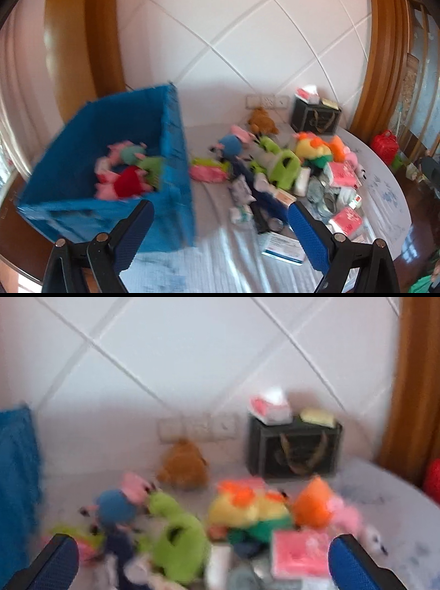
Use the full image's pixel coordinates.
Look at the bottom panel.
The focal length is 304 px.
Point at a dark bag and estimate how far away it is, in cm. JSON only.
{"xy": [294, 446], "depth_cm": 86.4}
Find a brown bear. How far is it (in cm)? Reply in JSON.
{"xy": [183, 463], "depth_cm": 85.3}
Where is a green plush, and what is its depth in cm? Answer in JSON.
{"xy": [181, 545], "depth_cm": 52.0}
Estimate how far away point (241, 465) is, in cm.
101.3
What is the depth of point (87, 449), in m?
0.937
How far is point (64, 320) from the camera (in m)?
0.759
